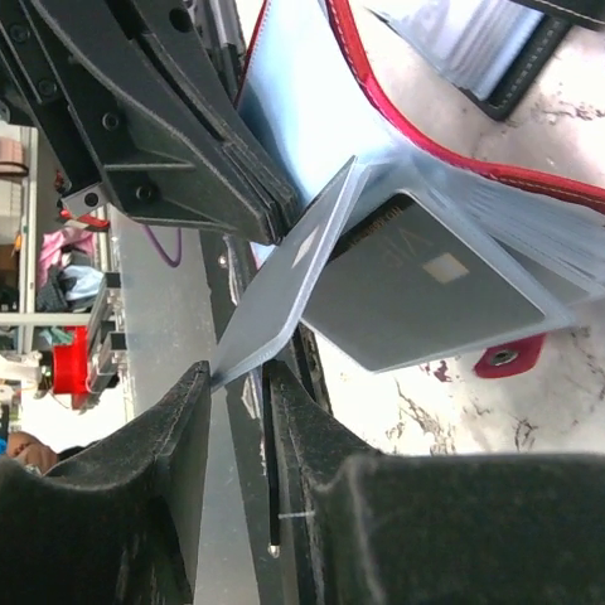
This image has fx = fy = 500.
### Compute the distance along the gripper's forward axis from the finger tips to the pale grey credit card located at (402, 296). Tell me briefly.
23mm.

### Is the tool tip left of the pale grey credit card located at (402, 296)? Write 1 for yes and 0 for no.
1

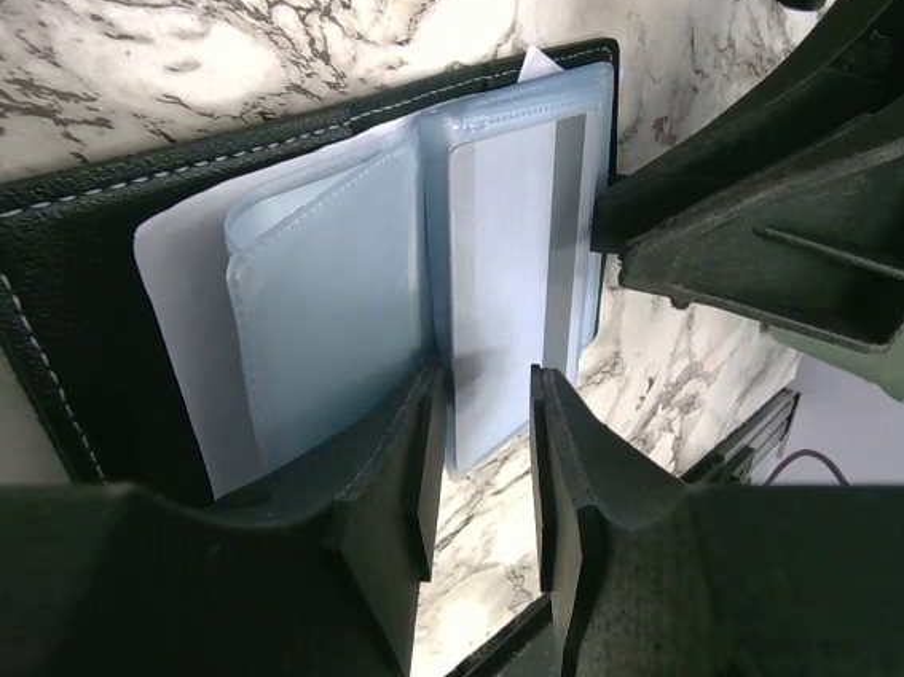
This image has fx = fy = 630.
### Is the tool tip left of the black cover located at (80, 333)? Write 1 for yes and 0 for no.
0

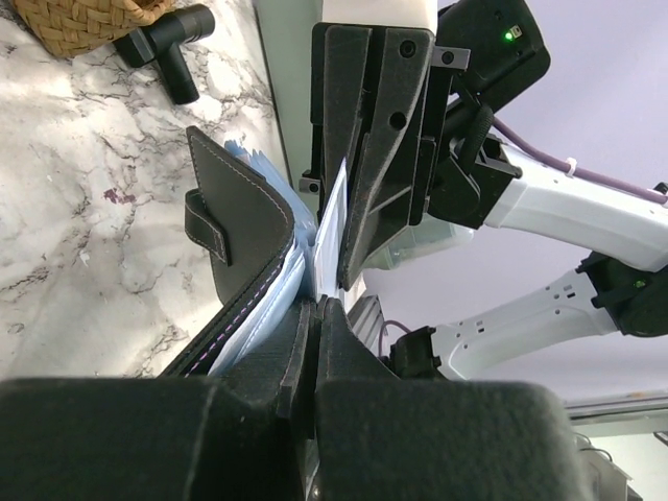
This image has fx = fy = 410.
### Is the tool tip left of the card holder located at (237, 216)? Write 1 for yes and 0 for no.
0

